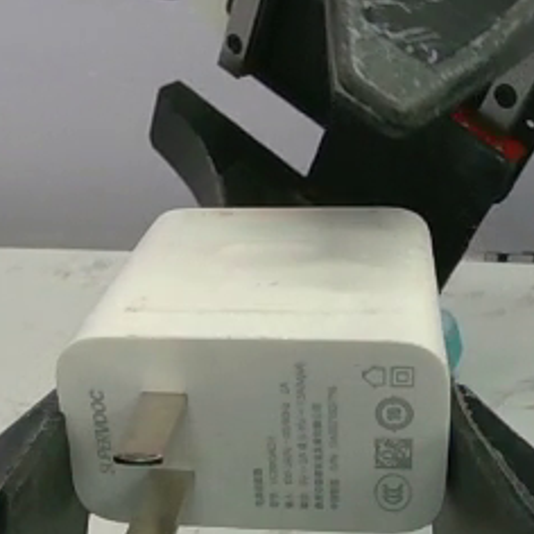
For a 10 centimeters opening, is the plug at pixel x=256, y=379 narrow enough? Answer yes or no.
yes
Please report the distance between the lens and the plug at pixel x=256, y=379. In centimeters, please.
11.9 centimeters
